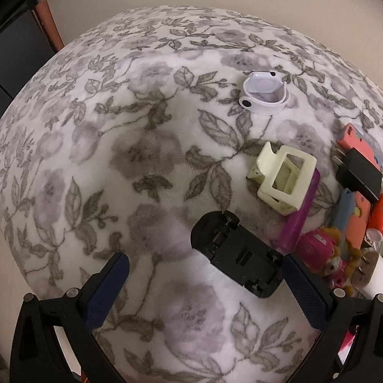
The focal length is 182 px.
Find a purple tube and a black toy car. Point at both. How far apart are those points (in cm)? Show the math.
Purple tube: at (299, 215), depth ≈ 13.6 cm
Black toy car: at (236, 253), depth ≈ 11.9 cm
Offset in the image plane ≈ 6.2 cm
Depth offset = 13.6 − 11.9 = 1.7 cm
Total distance = √(offset in the image plane² + depth offset²) = √(6.2² + 1.7²) = 6.4 cm
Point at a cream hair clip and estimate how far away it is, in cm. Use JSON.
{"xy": [284, 181], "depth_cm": 15.5}
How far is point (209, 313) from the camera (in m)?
0.13
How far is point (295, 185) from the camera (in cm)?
12.5
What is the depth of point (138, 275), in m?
0.14
